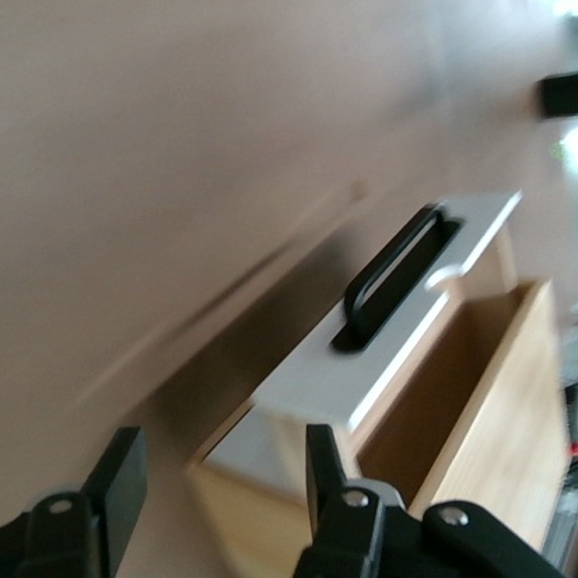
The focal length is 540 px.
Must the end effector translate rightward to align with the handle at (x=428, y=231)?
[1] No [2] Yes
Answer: 2
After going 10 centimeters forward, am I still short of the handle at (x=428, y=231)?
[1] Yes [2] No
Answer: 1
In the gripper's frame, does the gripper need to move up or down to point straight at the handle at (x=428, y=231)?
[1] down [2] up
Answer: 2
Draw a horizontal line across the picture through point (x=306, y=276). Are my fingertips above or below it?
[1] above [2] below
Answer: 2
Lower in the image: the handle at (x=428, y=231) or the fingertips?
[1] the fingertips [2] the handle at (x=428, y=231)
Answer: 1
